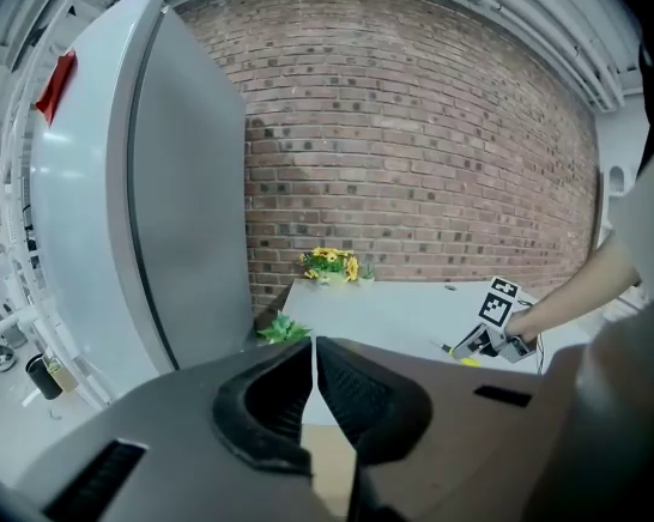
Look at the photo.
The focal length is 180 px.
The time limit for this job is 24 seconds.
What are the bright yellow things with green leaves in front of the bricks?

Yellow flowers

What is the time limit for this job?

24 seconds

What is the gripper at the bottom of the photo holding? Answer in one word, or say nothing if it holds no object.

Nothing

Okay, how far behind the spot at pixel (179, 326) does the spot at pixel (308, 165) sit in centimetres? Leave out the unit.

37.3

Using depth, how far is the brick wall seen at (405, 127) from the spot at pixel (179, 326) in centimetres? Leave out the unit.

99.9

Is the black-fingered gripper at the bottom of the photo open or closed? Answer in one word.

Closed

